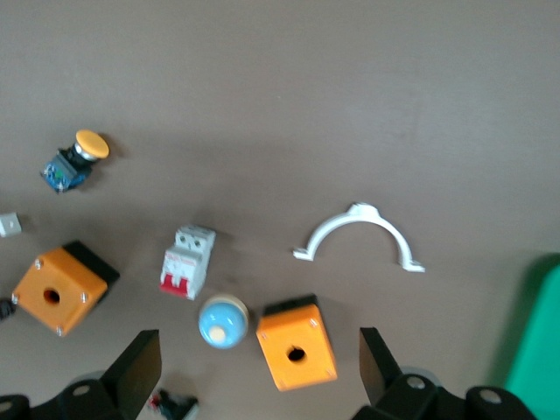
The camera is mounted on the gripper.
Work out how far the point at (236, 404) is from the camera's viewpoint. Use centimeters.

48.4 cm

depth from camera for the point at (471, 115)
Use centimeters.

37.4 cm

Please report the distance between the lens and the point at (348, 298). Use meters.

0.433 m

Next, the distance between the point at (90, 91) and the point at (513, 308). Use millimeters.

582 mm

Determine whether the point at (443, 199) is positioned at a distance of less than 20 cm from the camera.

nope

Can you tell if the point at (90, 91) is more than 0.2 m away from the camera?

yep

